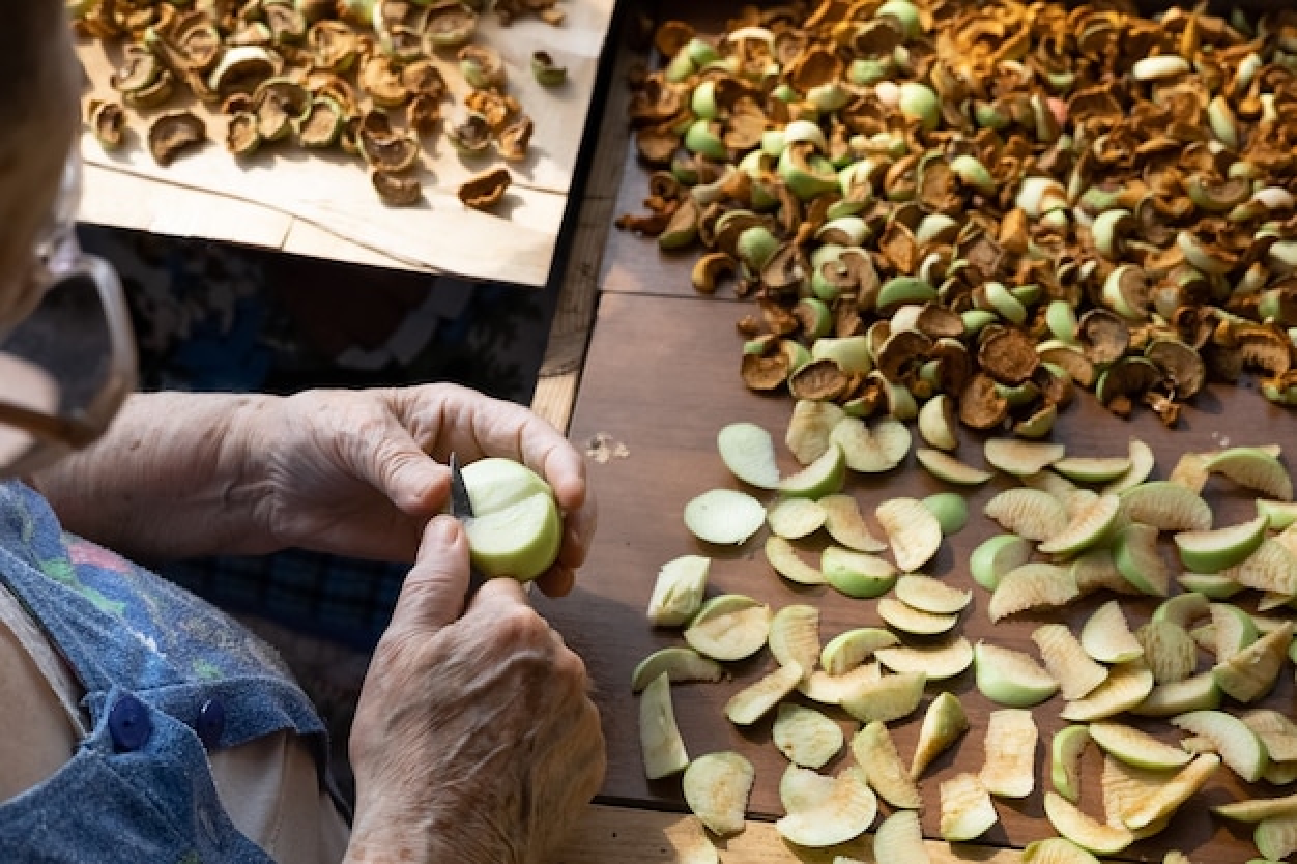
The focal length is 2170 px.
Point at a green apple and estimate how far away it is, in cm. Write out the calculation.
Location: (510, 519)
Edges: (492, 458), (529, 581)
Apparent size = √((529 - 492)² + (581 - 458)²) = 128 px
Actual size ≈ 6.3 cm
Depth = focal length · actual size / apparent size = 2170 · 6.3 / 128 = 106.8 cm
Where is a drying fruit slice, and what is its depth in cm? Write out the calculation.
Location: (659, 732)
Edges: (655, 678), (666, 775)
Apparent size = √((666 - 655)² + (775 - 678)²) = 98 px
Actual size ≈ 4.9 cm
Depth = focal length · actual size / apparent size = 2170 · 4.9 / 98 = 108.5 cm
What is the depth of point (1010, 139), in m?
1.389
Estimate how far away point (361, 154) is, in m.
1.390
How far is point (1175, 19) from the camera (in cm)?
145.9
